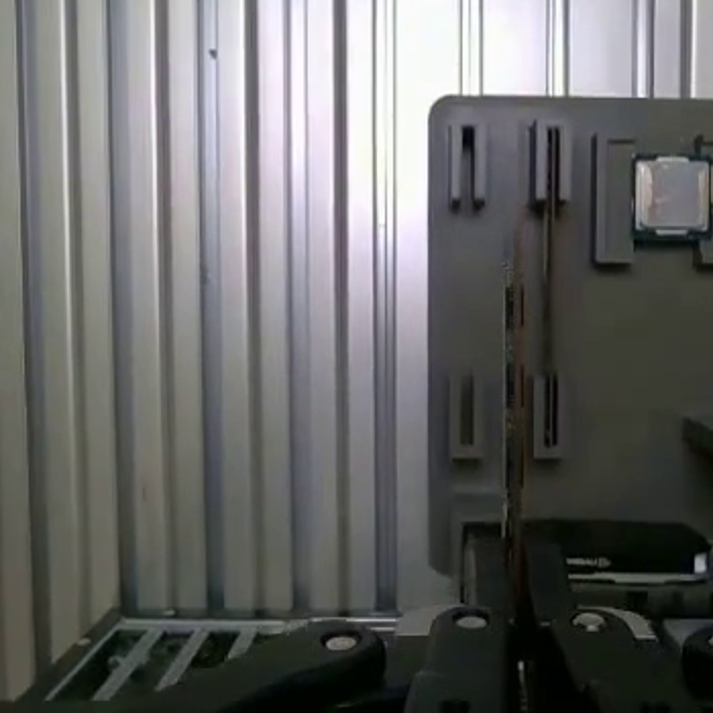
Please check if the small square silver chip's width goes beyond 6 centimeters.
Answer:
no
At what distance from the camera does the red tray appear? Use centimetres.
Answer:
The camera can't see the red tray from here.
